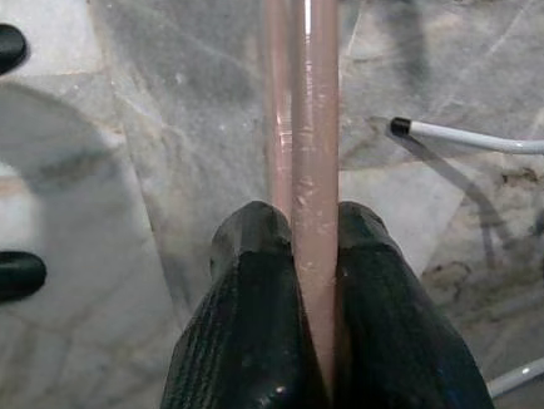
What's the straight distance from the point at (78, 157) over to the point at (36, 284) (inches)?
Around 7.4 inches, point to point.
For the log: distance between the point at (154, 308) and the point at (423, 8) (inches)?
Around 27.9 inches.
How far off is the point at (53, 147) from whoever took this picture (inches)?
Approximately 28.6 inches.
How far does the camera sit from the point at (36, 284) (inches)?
Depth: 27.7 inches.
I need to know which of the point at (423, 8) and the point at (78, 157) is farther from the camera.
The point at (423, 8) is the more distant one.
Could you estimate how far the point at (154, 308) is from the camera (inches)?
Estimated at 30.0 inches.
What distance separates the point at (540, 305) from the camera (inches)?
The camera is 37.9 inches from the point at (540, 305).
